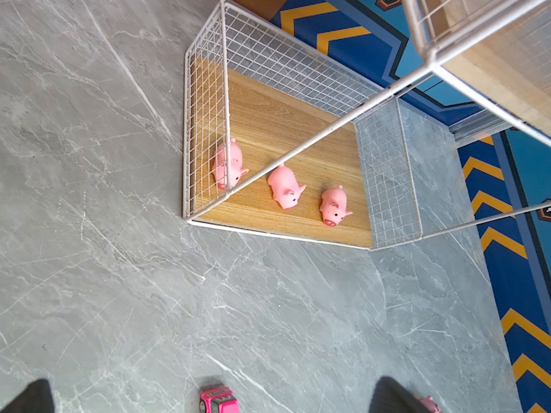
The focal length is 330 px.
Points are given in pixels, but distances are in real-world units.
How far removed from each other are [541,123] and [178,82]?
12.30 inches

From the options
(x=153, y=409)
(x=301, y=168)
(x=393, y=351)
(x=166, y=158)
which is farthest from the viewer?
(x=393, y=351)

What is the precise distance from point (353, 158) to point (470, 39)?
392 mm

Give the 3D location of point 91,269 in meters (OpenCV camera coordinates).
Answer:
(-0.155, 0.050, 0.253)

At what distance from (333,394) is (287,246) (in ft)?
0.544

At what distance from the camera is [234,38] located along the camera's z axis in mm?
439

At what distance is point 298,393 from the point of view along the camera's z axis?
36.3 cm

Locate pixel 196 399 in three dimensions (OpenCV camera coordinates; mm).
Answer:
(-72, 162, 286)

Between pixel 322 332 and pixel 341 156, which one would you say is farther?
pixel 341 156

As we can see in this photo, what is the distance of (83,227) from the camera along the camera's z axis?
0.257 metres

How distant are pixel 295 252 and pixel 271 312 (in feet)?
0.261

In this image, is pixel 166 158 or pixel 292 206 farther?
pixel 292 206

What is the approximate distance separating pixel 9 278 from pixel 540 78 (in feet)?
1.228

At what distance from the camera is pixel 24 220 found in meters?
0.228

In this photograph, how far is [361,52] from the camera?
2.114ft

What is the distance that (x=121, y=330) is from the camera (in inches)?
10.13

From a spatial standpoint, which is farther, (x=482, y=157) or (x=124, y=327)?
(x=482, y=157)

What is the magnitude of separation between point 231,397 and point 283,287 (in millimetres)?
133

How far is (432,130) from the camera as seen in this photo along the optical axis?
0.792 meters

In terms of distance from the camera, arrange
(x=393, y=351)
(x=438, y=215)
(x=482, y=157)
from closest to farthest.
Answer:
(x=393, y=351), (x=438, y=215), (x=482, y=157)

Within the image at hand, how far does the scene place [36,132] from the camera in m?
0.250

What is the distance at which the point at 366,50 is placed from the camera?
0.640 m

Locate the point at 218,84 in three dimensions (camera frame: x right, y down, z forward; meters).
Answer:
(-0.070, -0.137, 0.388)
